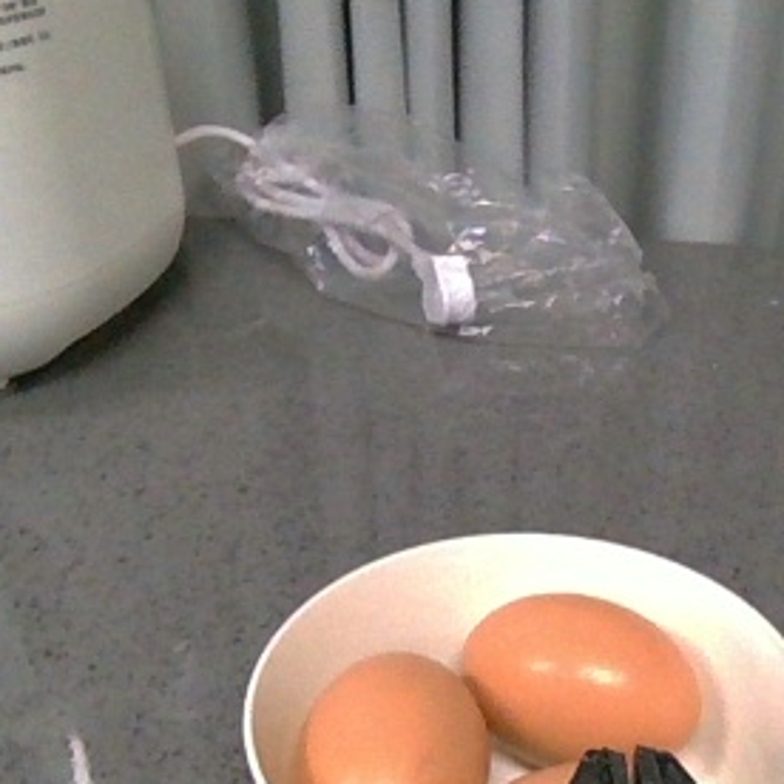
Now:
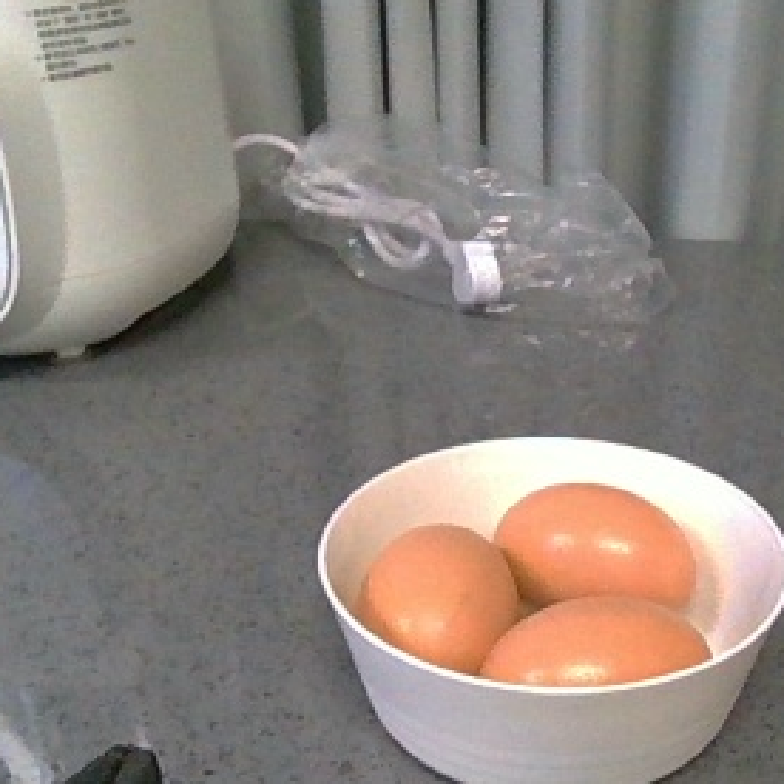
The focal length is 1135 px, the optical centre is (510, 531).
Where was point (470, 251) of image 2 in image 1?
[441, 266]
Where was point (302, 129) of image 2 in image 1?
[258, 118]
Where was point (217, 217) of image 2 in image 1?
[156, 230]
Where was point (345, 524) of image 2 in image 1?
[280, 655]
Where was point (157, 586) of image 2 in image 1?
[69, 699]
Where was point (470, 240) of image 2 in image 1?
[441, 253]
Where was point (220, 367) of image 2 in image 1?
[159, 404]
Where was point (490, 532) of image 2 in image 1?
[454, 656]
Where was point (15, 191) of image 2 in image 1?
out of view
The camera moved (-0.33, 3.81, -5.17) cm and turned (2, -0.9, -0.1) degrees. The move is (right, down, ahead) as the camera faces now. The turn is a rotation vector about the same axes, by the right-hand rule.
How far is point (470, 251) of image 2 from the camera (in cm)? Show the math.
Same point in image 1: (441, 266)
Lens distortion: small
Without the rotation = (441, 266) rotated by (-2, 0.9, 0.1) degrees = (460, 308)
Shift in y = 308 - 251 = 57 px
Pixels from centre = 308 - 531 = -223 px
Depth = (focal length × move down - pixels from centre × move ahead) / shift = (1135 × 3.81 - (-223) × (-5.17)) / 57 = (4324.35 - 1152.91) / 57 = 3171.44 / 57 = 55.6 cm
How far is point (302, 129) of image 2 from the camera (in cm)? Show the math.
Same point in image 1: (258, 118)
Lens distortion: small
Without the rotation = (258, 118) rotated by (-2, 0.9, 0.1) degrees = (280, 163)
Shift in y = 163 - 129 = 34 px
Pixels from centre = 163 - 531 = -368 px
Depth = (focal length × move down - pixels from centre × move ahead) / shift = (1135 × 3.81 - (-368) × (-5.17)) / 34 = (4324.35 - 1902.56) / 34 = 2421.79 / 34 = 71.2 cm
